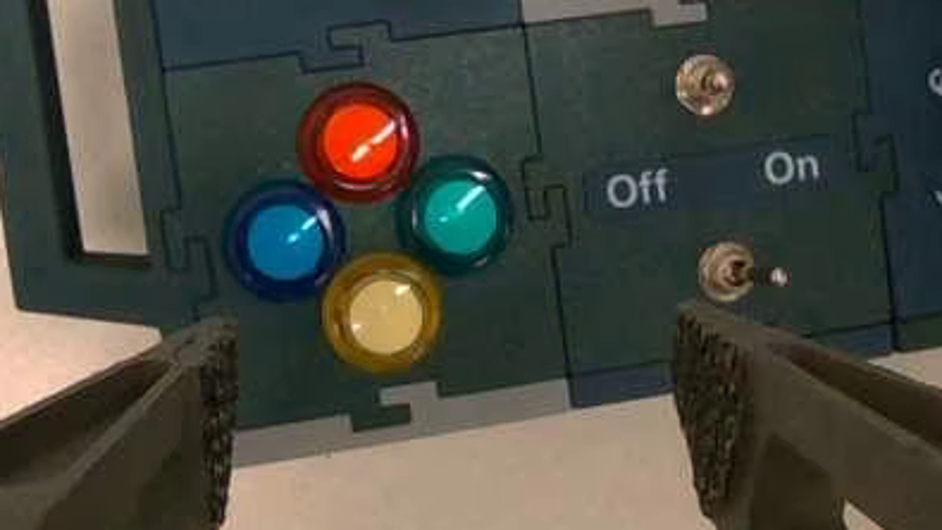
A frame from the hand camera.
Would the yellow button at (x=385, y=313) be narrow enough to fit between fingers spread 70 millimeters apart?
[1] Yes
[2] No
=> [1] Yes
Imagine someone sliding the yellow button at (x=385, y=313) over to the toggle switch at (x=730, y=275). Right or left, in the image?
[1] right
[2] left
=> [1] right
